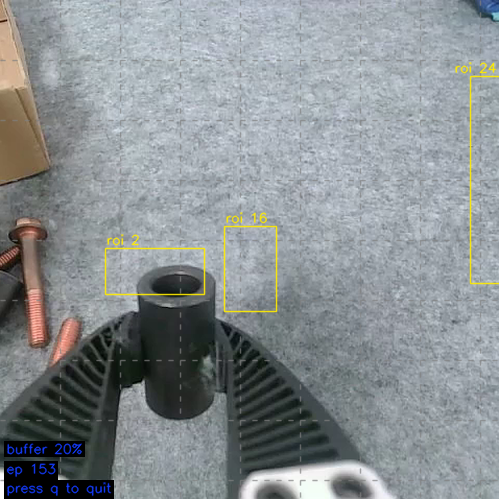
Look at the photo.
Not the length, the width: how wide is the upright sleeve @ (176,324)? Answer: 1.8 cm
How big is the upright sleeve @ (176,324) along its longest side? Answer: 4.2 cm
